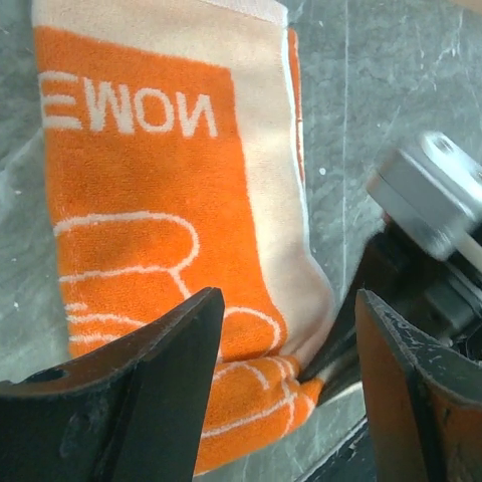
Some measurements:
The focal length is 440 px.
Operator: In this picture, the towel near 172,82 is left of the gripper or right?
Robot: left
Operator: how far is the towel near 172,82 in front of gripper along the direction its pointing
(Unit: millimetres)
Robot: roughly 154 millimetres
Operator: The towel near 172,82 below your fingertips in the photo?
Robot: no
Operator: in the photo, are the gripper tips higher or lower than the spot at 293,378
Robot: higher
